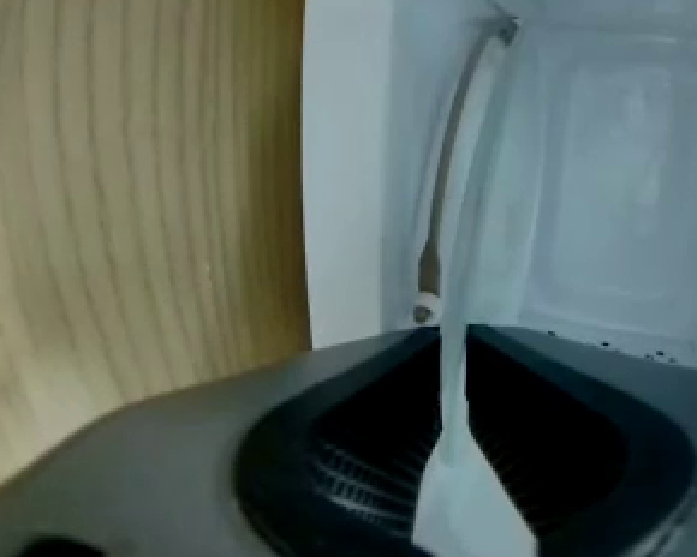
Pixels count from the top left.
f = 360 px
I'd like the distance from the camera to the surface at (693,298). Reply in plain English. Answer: The surface at (693,298) lies at roughly 24.3 centimeters from the camera.
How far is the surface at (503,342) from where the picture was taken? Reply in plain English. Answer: The distance from the camera to the surface at (503,342) is 9.4 centimeters.
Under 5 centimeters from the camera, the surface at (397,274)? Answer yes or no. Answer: no
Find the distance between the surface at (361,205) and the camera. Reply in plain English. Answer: Looking through the camera, the surface at (361,205) is about 9.5 centimeters away.
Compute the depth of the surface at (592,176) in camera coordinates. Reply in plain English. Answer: From the viewpoint of this photo, the surface at (592,176) is 25.4 centimeters away.
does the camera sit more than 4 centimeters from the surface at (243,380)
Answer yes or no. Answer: yes
